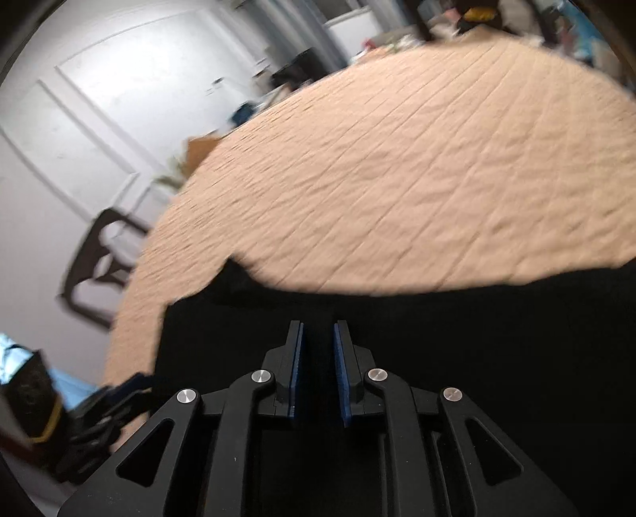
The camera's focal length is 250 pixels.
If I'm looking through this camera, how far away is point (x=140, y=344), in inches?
roughly 10.6 in
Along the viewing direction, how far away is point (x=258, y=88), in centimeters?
roughly 258.3 cm
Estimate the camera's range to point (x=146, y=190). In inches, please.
roughly 52.7 in
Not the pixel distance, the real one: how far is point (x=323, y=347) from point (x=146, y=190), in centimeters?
roughly 177.7 cm
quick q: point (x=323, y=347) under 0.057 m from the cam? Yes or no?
no
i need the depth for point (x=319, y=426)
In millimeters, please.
roughly 102 mm
